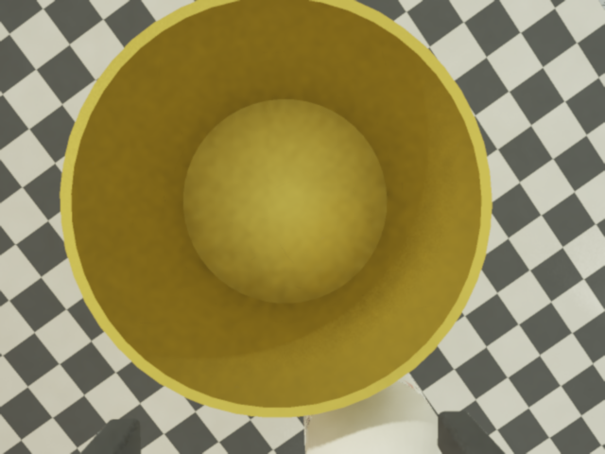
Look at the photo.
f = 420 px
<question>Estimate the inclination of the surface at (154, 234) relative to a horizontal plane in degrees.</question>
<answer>87</answer>
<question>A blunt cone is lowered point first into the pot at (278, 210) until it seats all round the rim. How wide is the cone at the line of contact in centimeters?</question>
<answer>14</answer>
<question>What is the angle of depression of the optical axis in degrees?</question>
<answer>85</answer>
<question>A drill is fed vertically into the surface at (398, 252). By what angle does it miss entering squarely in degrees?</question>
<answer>87</answer>
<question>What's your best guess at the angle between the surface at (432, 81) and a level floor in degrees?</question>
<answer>89</answer>
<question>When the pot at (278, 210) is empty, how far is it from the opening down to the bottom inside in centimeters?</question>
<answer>13</answer>
